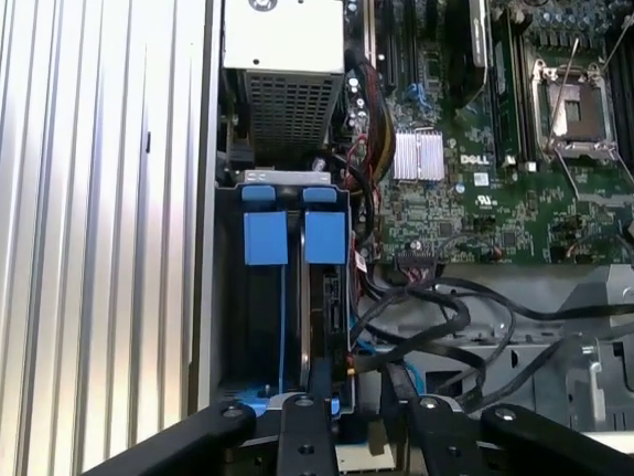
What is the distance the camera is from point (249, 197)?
0.215 metres

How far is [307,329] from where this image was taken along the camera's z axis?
0.711 feet

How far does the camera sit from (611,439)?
8.13 inches

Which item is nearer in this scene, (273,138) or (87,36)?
(273,138)

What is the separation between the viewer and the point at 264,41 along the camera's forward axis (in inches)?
8.85

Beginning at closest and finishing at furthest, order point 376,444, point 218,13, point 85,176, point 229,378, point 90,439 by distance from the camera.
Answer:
point 376,444
point 218,13
point 229,378
point 90,439
point 85,176

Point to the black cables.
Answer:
(444,316)

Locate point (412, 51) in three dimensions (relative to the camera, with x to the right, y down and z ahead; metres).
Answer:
(0.087, -0.169, 0.394)

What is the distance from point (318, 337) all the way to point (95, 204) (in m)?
0.247

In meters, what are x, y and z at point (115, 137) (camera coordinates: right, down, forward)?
(-0.173, -0.086, 0.375)

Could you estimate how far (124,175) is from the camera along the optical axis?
371 millimetres

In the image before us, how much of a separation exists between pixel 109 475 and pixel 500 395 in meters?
0.239

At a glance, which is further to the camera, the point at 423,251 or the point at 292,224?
the point at 423,251

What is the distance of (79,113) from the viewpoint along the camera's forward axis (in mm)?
373

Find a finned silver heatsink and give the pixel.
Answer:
(417, 156)

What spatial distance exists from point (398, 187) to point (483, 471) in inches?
11.86

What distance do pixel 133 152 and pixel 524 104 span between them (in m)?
0.350

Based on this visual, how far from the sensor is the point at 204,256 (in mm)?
199

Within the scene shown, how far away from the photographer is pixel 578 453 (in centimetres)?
9.5
